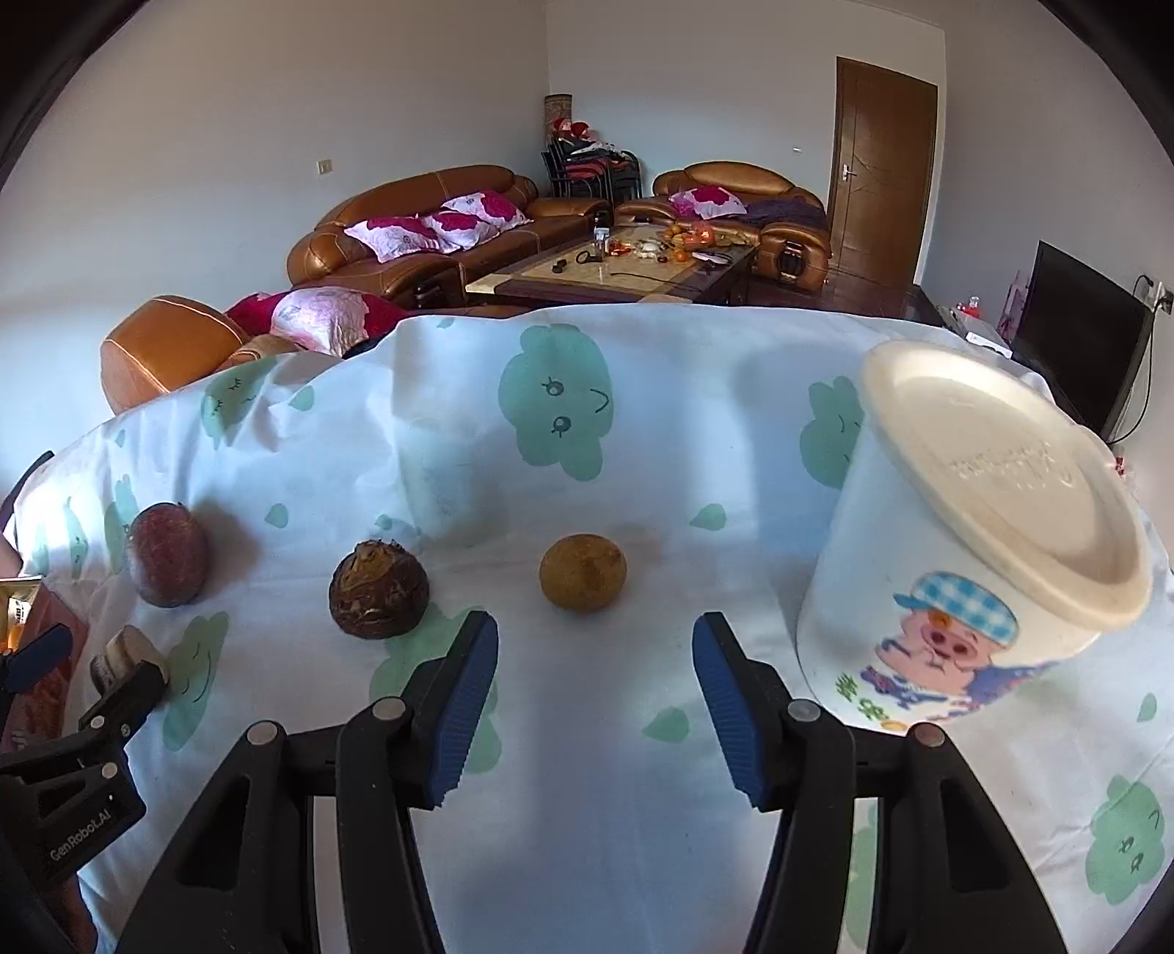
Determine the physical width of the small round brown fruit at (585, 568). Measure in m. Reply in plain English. 0.029 m, roughly.
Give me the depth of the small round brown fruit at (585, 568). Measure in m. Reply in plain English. The depth is 0.144 m.
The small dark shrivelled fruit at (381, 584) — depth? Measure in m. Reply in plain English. Roughly 0.141 m from the viewpoint.
